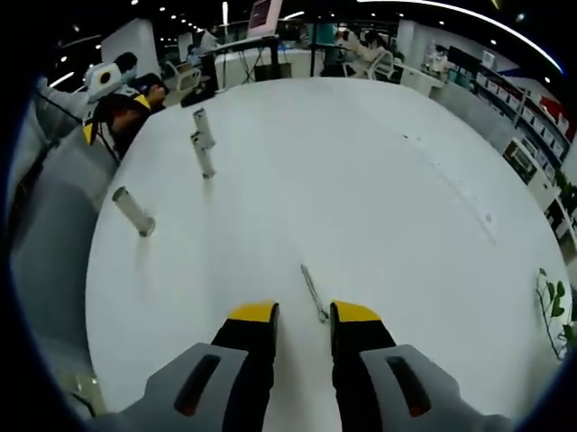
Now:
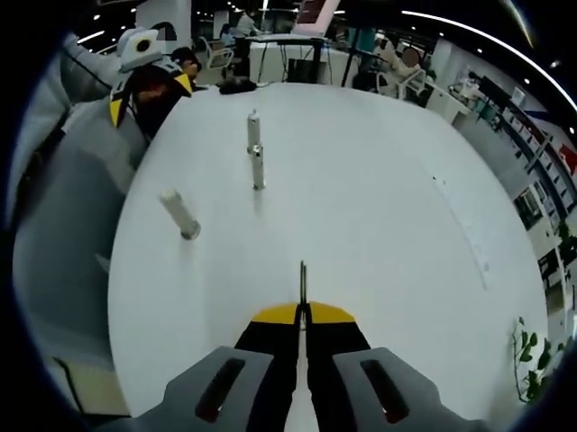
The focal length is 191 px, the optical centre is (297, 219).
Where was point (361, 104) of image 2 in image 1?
[320, 88]
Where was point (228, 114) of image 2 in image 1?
[188, 122]
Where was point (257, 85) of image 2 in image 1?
[217, 92]
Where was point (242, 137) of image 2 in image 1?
hidden
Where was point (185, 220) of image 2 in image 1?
[138, 217]
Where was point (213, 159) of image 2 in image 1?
[171, 162]
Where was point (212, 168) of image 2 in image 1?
[169, 170]
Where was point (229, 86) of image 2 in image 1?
[189, 97]
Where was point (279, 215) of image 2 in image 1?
[230, 197]
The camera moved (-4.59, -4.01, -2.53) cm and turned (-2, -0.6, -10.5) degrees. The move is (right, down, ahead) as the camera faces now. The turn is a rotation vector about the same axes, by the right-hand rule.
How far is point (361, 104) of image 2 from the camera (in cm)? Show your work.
In image 1: (320, 88)
Lens distortion: too large to triangulate
Estimated depth ≈ 47.9 cm
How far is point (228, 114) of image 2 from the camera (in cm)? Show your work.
In image 1: (188, 122)
Lens distortion: too large to triangulate
Estimated depth ≈ 35.9 cm
